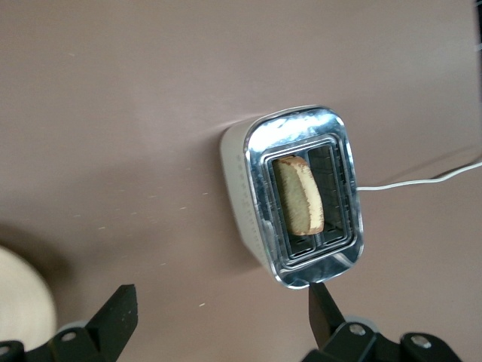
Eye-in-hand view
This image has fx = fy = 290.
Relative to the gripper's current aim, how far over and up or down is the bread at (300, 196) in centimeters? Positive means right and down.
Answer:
(8.5, -1.8)
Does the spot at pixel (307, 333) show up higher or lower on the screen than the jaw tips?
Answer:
lower
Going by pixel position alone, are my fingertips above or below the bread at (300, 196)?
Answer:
below
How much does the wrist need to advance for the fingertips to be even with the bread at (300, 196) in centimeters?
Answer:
20.9
